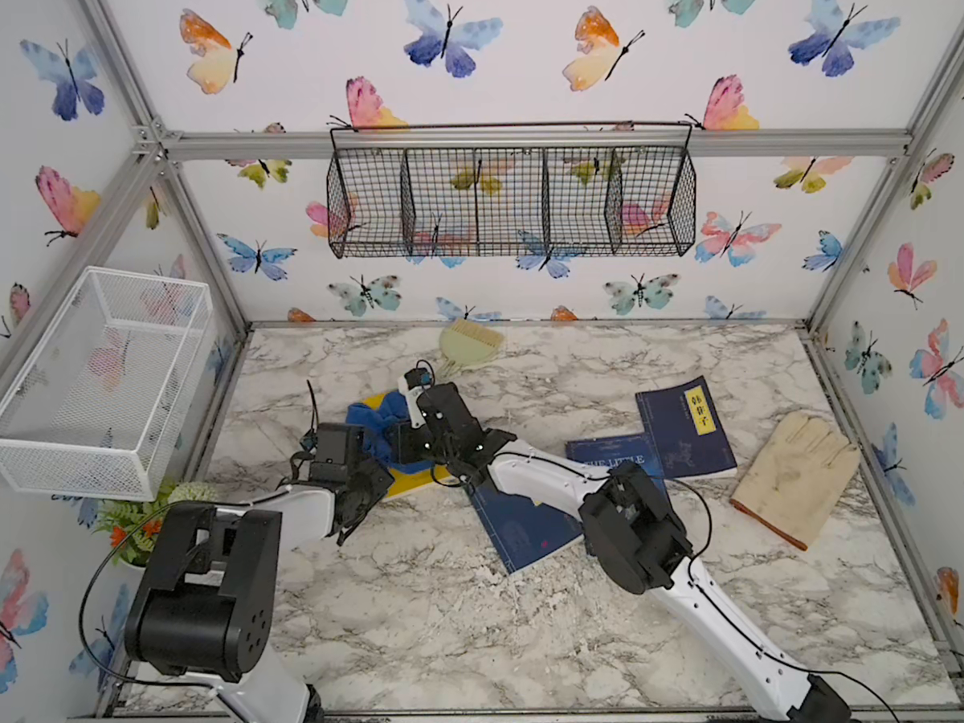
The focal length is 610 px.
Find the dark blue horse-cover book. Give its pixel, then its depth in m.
(681, 422), 1.069 m
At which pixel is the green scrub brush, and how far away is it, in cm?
(464, 344), 120.3 cm
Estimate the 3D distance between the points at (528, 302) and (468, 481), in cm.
51.9
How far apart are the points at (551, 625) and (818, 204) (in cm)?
83.0
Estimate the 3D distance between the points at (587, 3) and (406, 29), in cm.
25.0
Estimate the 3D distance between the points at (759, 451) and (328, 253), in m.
0.779
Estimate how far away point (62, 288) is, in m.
0.724
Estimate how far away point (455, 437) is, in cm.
85.4
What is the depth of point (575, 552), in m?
0.929
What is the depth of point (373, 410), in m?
1.062
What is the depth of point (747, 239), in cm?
112.6
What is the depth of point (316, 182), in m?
0.902
